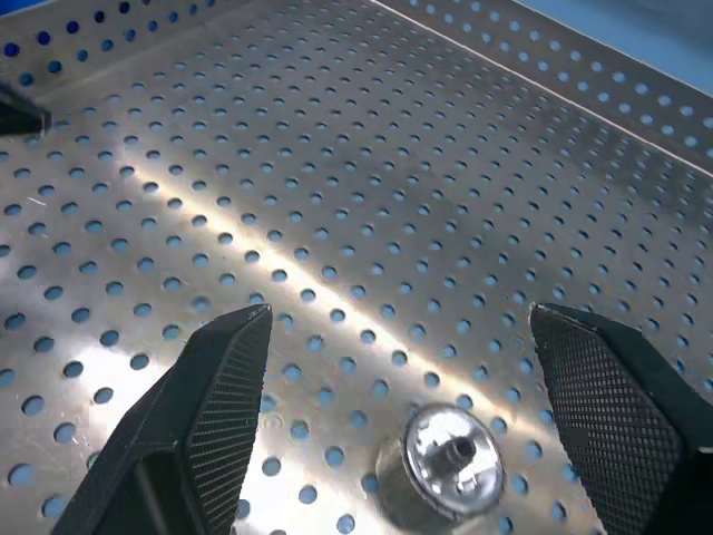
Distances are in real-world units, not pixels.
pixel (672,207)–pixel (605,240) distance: 75 millimetres
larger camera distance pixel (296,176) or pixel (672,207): Pixel (672,207)
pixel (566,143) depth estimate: 312 millimetres
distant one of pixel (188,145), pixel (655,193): Pixel (655,193)
